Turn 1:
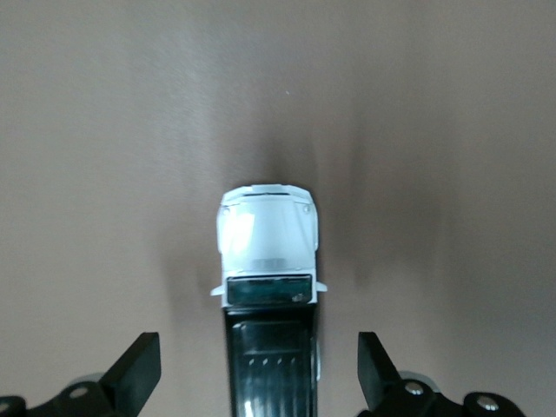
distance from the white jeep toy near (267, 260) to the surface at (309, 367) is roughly 0.055 meters
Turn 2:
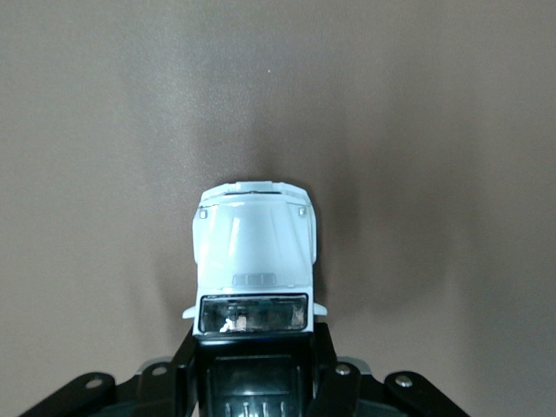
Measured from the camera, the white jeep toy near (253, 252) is 0.129 meters away.
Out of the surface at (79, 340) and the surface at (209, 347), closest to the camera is the surface at (209, 347).
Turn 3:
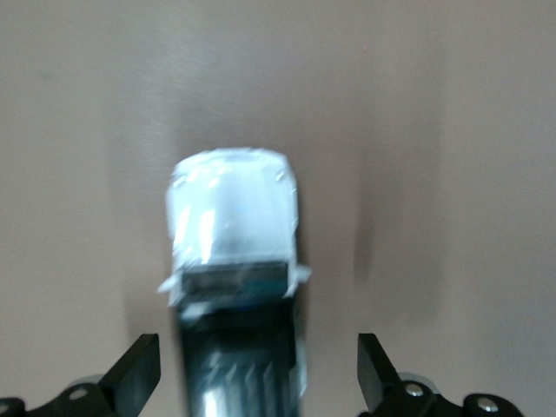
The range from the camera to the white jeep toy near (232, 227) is 0.146 meters.
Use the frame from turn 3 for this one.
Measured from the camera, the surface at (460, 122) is 0.158 meters away.
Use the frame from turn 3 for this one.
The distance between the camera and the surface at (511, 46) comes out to 0.155 meters.
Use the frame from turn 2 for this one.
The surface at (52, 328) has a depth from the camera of 0.166 meters.
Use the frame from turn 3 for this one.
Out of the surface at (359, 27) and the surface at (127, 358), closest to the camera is the surface at (127, 358).
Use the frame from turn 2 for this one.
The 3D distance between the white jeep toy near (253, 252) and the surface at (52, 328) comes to 0.117 meters.
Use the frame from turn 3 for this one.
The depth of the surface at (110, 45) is 0.144 meters.
